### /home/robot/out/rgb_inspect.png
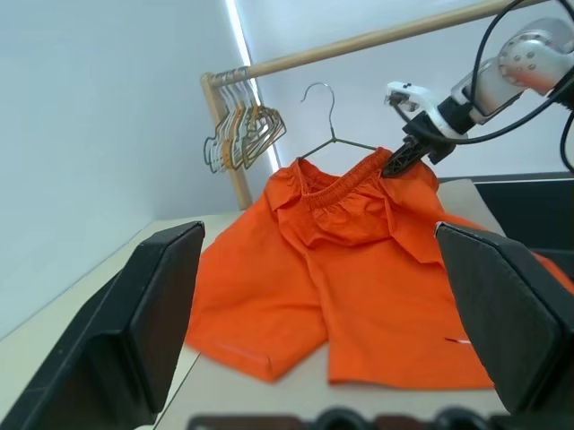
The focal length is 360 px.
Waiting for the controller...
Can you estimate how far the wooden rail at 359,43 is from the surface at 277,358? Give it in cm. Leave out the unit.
59.8
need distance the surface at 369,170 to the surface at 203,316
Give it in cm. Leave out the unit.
28.3
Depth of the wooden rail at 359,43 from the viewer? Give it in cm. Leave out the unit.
68.5
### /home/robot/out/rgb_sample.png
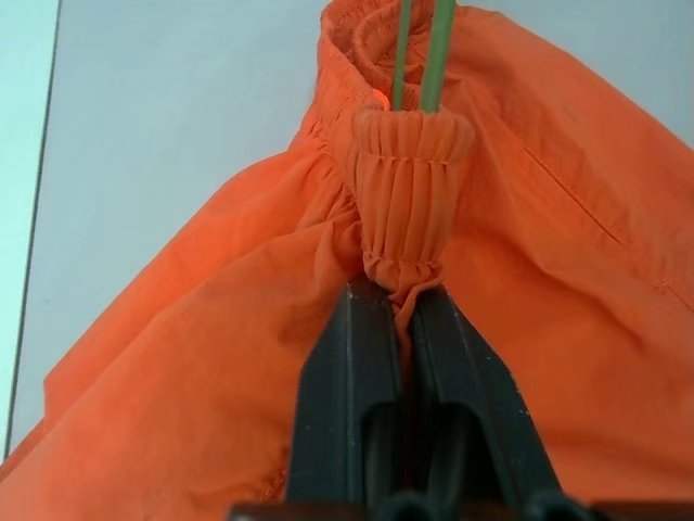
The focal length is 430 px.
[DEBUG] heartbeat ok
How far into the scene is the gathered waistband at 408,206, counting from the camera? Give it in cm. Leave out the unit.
7.2
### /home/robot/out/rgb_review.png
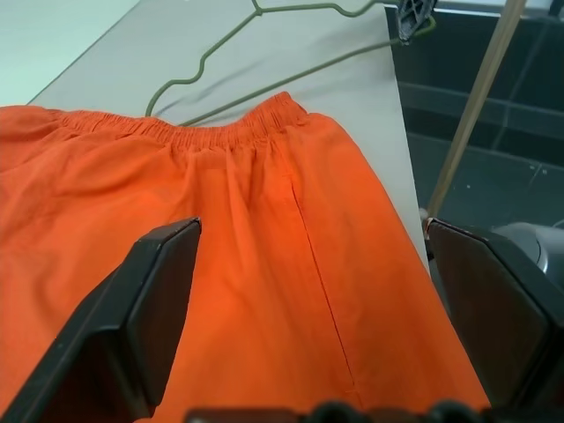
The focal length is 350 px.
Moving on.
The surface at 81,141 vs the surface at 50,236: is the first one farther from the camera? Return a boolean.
True
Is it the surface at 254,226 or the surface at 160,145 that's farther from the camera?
surface at 160,145
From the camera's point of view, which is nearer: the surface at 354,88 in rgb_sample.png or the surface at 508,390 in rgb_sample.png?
surface at 508,390 in rgb_sample.png
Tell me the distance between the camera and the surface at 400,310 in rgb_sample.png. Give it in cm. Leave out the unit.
7.3
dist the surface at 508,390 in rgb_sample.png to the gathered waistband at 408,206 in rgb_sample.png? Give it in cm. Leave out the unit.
3.3
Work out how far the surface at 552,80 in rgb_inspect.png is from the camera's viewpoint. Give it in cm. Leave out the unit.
35.1
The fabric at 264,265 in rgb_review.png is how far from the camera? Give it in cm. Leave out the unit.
20.4
